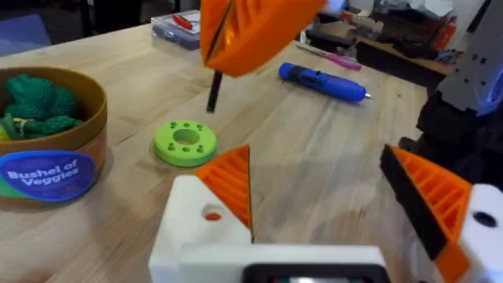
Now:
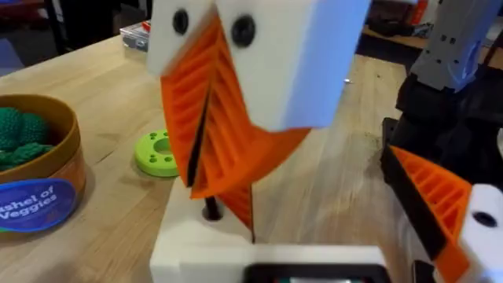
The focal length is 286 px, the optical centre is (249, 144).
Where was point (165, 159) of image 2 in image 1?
[183, 149]
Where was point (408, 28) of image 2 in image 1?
[432, 52]
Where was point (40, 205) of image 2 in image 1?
[62, 177]
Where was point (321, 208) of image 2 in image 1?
[331, 218]
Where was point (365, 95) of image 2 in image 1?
[384, 112]
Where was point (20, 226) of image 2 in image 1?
[40, 195]
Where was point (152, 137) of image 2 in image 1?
[173, 126]
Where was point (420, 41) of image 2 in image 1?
[444, 66]
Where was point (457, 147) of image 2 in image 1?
[474, 175]
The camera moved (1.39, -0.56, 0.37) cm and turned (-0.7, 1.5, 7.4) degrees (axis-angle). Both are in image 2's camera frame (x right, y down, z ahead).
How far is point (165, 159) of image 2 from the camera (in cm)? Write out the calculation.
Same point in image 1: (183, 149)
Lens distortion: small
Without the rotation = (183, 149) rotated by (0.7, -1.5, -7.4) degrees = (176, 155)
Parallax in x = 176 − 165 = 11 px
Pixels from centre = 176 − 249 = -73 px
Depth = (focal length × move right − pixels from centre × move ahead) ÷ parallax = (286 × 1.39 − (-73) × 0.37) ÷ 11 = (397.54 − (-27.01)) ÷ 11 = 424.55 ÷ 11 = 38.6 cm
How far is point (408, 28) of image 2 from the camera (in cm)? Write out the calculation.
Same point in image 1: (432, 52)
Lens distortion: small
Without the rotation = (432, 52) rotated by (0.7, -1.5, -7.4) degrees = (409, 27)
Parallax in x = 409 − 408 = 1 px, too small to triangulate
Depth by eye ≈ 181.9 cm
